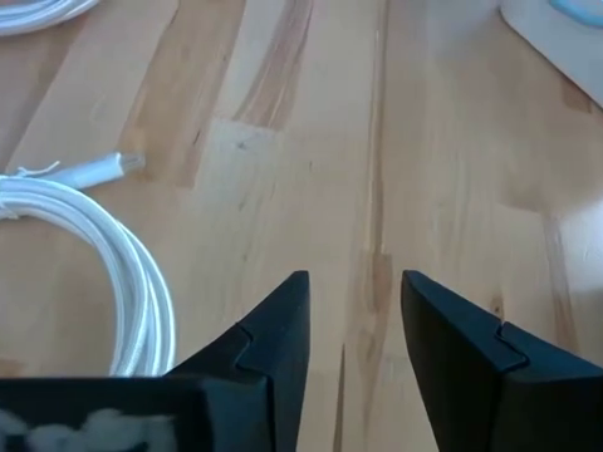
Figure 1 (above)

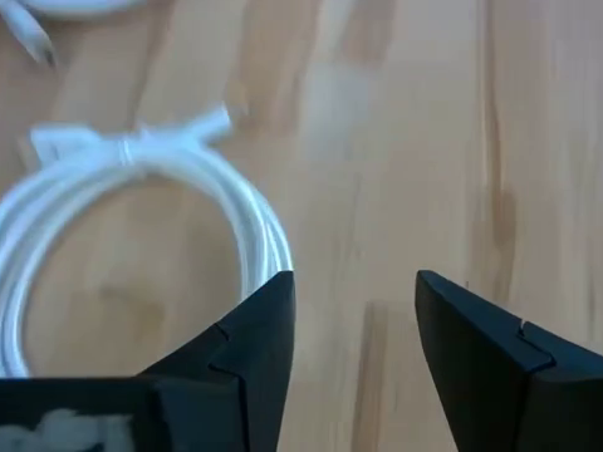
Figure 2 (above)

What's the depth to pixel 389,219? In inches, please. 7.6 inches
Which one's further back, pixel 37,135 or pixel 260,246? Pixel 37,135
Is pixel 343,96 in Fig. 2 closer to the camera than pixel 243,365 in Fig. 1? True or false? False
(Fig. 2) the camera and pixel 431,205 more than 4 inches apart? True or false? True
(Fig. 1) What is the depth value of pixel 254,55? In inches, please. 10.2 inches
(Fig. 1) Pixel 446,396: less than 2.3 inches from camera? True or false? False
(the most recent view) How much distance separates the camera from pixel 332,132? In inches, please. 8.3 inches
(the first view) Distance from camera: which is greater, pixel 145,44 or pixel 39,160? Pixel 145,44
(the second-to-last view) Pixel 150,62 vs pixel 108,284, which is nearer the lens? Pixel 108,284
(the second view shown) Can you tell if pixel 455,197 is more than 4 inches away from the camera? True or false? True
